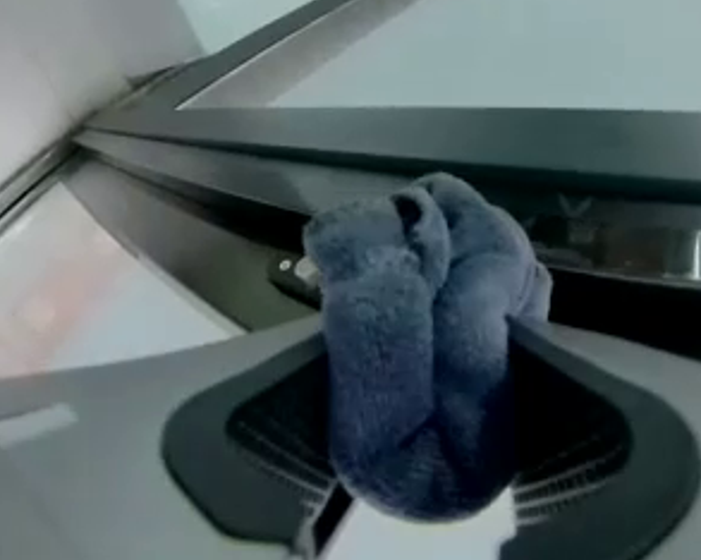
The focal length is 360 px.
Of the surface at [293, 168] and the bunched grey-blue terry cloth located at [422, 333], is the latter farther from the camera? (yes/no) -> No.
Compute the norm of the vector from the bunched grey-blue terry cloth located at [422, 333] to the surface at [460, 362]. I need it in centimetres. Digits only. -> 1.4
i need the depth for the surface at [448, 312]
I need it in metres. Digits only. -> 0.095
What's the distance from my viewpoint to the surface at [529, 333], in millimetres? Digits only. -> 90
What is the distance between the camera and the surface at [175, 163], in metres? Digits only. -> 0.380
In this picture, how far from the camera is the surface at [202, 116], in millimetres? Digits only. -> 408
